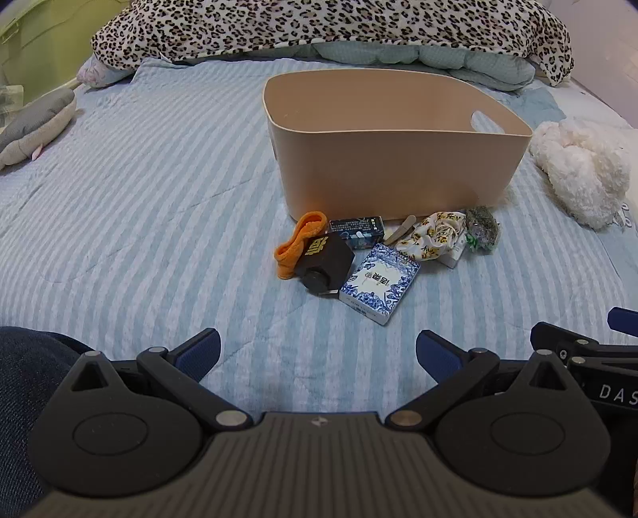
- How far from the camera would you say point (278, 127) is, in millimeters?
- Around 219 mm.
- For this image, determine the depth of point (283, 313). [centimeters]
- 24.9 cm or so.
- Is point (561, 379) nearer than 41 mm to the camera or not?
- no
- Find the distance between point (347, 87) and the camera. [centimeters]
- It's roughly 36.0 cm from the lens.
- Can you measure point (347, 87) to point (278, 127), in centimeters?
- Just about 20.5 cm.
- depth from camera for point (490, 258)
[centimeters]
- 28.8 cm, roughly.
